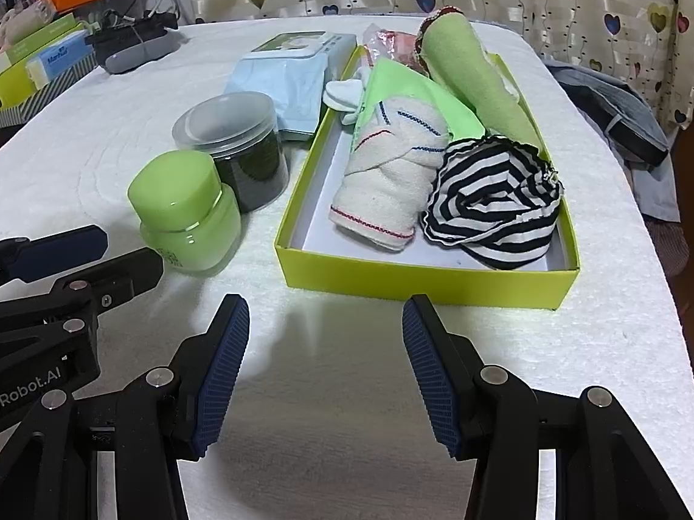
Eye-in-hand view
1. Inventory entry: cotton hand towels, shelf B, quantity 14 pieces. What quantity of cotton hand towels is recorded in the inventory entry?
14 pieces
2. Between the blue wipes pack at 287,76 and the object at 416,281, what's closest to the camera?
The object at 416,281
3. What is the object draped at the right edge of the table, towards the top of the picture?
A blue denim item
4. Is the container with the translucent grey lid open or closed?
The container is closed.
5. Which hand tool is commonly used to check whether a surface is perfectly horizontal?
A spirit level
6. Hey, how wide's the cream rolled sock at 391,179, in cm?
Around 4.4 cm
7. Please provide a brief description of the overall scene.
Black robotic gripper parts extend over a table with a white covering. On the table are various household items, including containers, a soft packet and a shallow box holding several pieces of fabric. Patterned fabric and some denim are visible in the background.
